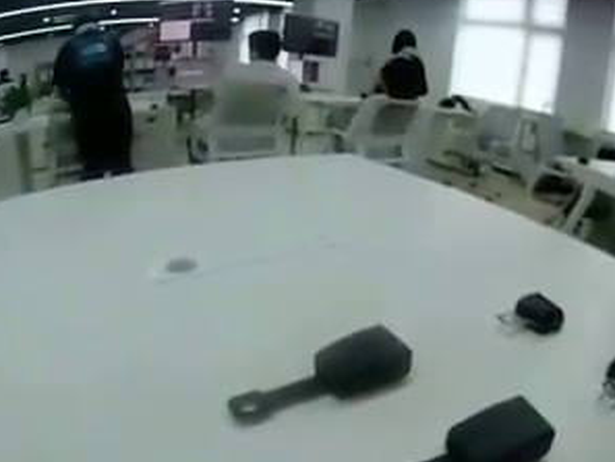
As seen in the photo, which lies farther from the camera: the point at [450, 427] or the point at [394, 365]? The point at [394, 365].
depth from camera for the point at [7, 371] 318mm.
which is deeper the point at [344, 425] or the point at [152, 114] The point at [152, 114].
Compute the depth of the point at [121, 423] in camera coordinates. 285mm.
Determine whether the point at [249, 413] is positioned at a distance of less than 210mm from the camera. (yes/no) No.
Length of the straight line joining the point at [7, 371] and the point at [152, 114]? 2816mm.
